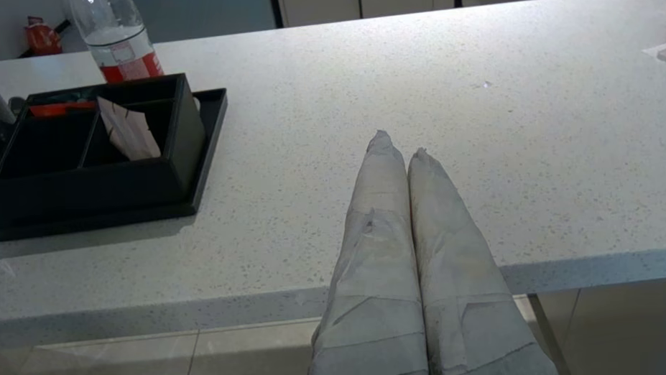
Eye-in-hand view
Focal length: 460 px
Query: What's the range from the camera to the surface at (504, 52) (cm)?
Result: The distance from the camera to the surface at (504, 52) is 60.7 cm.
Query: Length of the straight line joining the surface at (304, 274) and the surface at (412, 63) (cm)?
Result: The actual distance between the surface at (304, 274) and the surface at (412, 63) is close to 37.3 cm.
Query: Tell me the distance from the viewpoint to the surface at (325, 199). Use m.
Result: Seen from the camera, the surface at (325, 199) lies at a depth of 0.426 m.
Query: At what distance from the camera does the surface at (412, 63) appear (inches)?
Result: The z-distance from the camera to the surface at (412, 63) is 24.3 in.
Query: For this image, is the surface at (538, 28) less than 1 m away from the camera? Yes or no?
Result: Yes.
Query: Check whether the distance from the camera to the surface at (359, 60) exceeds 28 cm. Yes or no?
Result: Yes.
